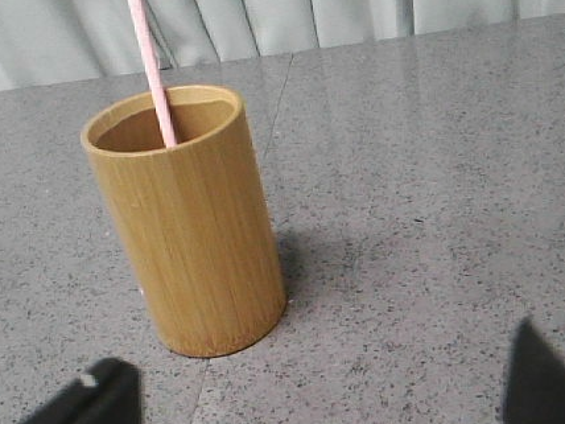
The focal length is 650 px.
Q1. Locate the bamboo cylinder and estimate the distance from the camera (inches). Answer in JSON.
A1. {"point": [188, 218], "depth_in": 12.4}

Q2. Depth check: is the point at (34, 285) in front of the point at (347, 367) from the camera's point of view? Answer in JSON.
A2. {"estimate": false}

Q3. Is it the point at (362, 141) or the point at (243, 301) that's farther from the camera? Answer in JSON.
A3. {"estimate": "point at (362, 141)"}

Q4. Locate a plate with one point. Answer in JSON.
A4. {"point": null}

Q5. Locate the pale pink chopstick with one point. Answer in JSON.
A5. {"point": [141, 32]}

